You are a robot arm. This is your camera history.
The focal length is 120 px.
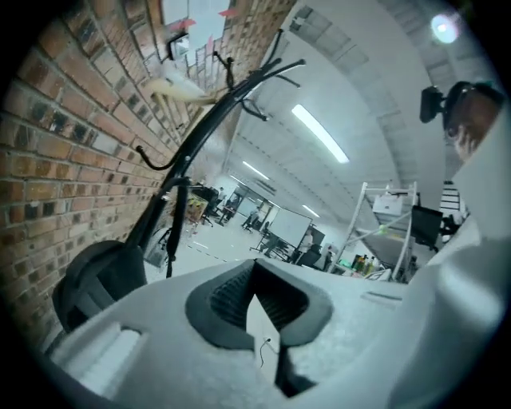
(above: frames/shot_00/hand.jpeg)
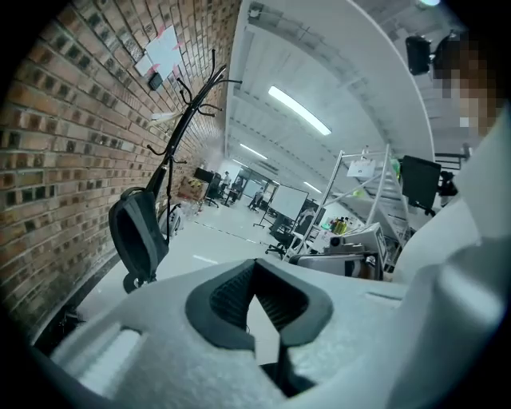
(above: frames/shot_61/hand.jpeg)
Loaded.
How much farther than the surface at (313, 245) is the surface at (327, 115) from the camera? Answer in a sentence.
Compared with the surface at (313, 245), the surface at (327, 115) is farther from the lens by 0.5 meters.
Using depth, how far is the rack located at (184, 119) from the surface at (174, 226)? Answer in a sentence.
The vector from the rack located at (184, 119) to the surface at (174, 226) has a length of 1.4 meters.
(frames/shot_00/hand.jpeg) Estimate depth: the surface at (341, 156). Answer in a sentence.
The surface at (341, 156) lies at roughly 1.5 meters from the camera.
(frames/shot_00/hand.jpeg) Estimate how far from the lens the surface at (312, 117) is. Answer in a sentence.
The z-distance from the camera to the surface at (312, 117) is 1.3 meters.
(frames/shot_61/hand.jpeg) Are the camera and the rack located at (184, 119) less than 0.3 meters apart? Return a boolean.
False
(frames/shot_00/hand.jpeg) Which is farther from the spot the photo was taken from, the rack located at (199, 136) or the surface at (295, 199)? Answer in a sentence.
Of the rack located at (199, 136) and the surface at (295, 199), the one sitting further away is the surface at (295, 199).
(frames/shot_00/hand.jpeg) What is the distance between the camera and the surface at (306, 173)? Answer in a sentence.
The surface at (306, 173) has a depth from the camera of 3.4 meters.
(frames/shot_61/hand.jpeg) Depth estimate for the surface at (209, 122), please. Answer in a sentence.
The image puts the surface at (209, 122) at a depth of 1.7 meters.
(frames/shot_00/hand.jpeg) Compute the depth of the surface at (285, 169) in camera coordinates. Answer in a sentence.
The camera sees the surface at (285, 169) at a depth of 3.9 meters.
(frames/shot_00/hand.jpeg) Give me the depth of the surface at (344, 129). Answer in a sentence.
From where the picture was taken, the surface at (344, 129) is about 1.5 meters away.
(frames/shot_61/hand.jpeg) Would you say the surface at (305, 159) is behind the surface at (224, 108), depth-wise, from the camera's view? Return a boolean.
True
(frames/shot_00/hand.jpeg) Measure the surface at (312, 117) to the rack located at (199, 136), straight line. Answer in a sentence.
Between the surface at (312, 117) and the rack located at (199, 136), the distance is 1.6 meters.
